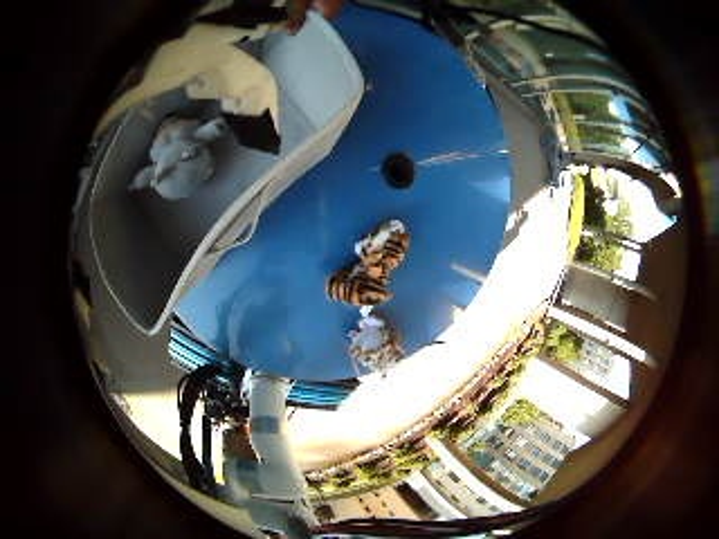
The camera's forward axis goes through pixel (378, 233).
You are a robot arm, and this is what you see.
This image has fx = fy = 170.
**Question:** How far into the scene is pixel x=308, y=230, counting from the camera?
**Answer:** It's about 27.3 centimetres away.

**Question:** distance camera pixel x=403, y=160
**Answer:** I'd estimate 31.2 centimetres.

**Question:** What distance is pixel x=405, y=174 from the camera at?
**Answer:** 32.2 centimetres or so.

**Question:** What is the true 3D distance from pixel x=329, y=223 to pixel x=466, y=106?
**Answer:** roughly 49.5 centimetres

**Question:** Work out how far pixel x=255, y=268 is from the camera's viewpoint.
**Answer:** 24.6 centimetres from the camera.

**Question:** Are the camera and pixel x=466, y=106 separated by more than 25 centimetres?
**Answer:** Yes.

